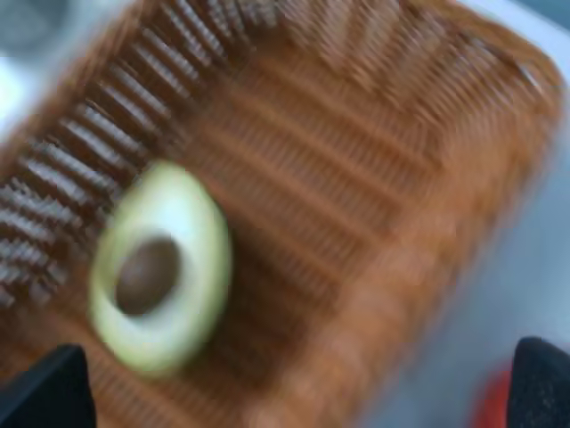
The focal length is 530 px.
Point <218, 15> is how far from the camera?
300 mm
How far does the camera sit from point <102, 144>?
287 mm
distance from point <160, 79> to point <102, 144>?
47 mm
What's the distance to point <160, 79> from the camera position?
294 mm
Guess how far point <93, 17> is from the lens.
325 mm
Point <454, 262> is how far from the camera?
213 mm
Is point <93, 259> more distant from the camera than 450 mm? Reply YES or NO.
NO
Work out how far point <206, 113> is from the camera's viewpoint.
310 mm
